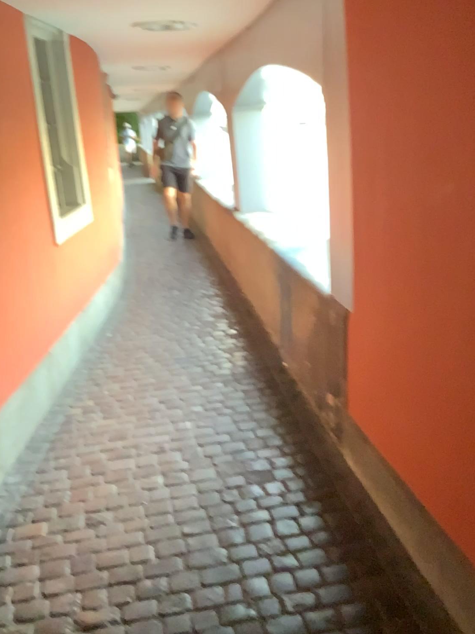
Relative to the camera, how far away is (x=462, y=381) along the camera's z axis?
5.73 ft

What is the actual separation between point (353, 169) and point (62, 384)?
2138 mm

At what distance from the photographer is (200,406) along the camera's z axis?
11.4 feet

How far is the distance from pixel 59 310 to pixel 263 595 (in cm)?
234

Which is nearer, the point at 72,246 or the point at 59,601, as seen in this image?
the point at 59,601

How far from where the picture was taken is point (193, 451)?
3009 millimetres

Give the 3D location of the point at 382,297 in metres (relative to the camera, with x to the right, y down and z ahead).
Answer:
(0.49, -0.06, 2.28)

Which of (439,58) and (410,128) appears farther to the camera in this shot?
(410,128)

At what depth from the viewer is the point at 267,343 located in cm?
433

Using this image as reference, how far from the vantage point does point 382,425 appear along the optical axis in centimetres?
240

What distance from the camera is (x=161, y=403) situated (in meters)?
3.54

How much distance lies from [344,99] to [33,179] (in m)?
1.84

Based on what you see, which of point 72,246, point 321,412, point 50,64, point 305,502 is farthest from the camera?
point 72,246

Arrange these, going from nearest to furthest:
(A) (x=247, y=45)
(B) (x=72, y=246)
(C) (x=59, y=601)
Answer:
(C) (x=59, y=601) < (B) (x=72, y=246) < (A) (x=247, y=45)

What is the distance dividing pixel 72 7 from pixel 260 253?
1932mm

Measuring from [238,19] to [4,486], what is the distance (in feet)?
9.56

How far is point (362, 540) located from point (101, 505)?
100 centimetres

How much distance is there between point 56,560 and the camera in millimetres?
2340

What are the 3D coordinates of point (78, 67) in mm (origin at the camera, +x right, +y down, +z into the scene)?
(-1096, -1721, 4773)

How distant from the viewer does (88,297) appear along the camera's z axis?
4.78 m

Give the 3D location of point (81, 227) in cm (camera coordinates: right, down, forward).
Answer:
(-104, -60, 461)

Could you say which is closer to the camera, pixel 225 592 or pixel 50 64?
pixel 225 592

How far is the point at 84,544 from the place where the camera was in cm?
241
